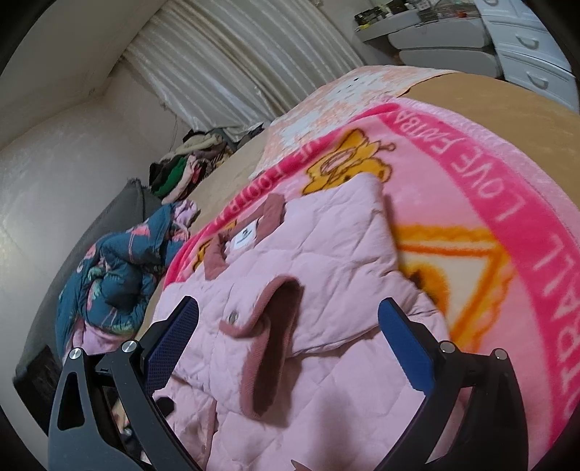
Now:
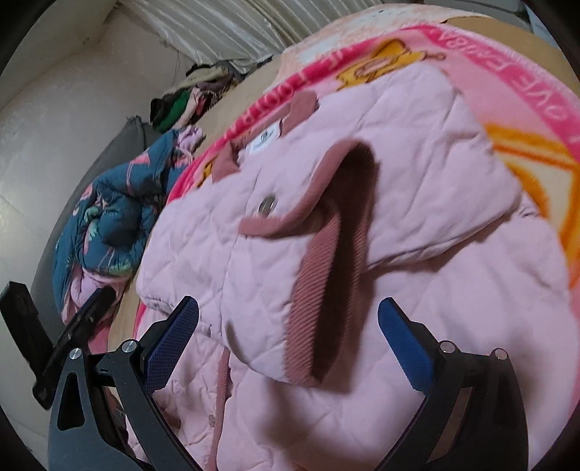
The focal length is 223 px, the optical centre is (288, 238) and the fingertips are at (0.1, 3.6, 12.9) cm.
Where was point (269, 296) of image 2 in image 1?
[232, 369]
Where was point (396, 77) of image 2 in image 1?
[335, 197]
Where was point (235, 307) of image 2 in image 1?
[216, 374]
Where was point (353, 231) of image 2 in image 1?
[282, 335]
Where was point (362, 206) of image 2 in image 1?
[289, 319]
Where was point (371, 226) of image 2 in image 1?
[295, 330]
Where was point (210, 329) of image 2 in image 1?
[203, 386]
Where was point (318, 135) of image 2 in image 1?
[274, 254]
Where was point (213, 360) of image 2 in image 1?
[205, 408]
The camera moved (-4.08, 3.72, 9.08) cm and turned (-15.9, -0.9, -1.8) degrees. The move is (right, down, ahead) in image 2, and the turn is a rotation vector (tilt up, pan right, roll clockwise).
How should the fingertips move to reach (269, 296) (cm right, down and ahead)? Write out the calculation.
Same point in image 1: (232, 369)
Lens distortion: too large to triangulate
Depth by eye ≈ 10.7 cm
Right of the camera = (x - centre x) · depth / focal length = (269 - 288) · 10.7 / 223 = -0.9 cm
Down from the camera = (y - centre y) · depth / focal length = (296 - 238) · 10.7 / 223 = 2.8 cm
Offset = (right, down, depth) - fingertips = (-0.9, 2.8, 10.7) - (0.1, 3.6, 12.9) = (-1.0, -0.8, -2.2) cm
Would closing now pinch that exact spot? maybe
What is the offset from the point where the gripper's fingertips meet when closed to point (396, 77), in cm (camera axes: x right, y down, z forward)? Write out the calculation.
Same point in image 1: (335, 197)
Lens distortion: too large to triangulate
Depth by eye ≈ 15.8 cm
Right of the camera ≈ 10.7 cm
Down from the camera ≈ -15.9 cm
Offset = (right, down, depth) - fingertips = (10.7, -15.9, 15.8) - (0.1, 3.6, 12.9) = (10.6, -19.5, 2.9) cm
Would closing now pinch that exact spot? no
